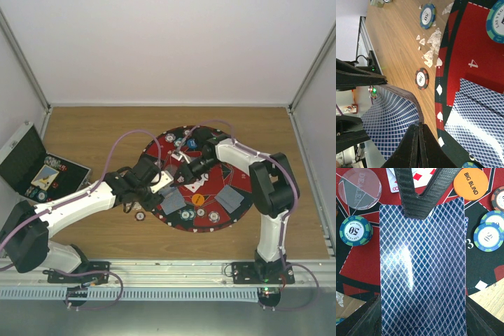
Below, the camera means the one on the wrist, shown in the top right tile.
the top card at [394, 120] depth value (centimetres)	12.6
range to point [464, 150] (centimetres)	18.1
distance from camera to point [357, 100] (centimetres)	79.5
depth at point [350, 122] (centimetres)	16.0
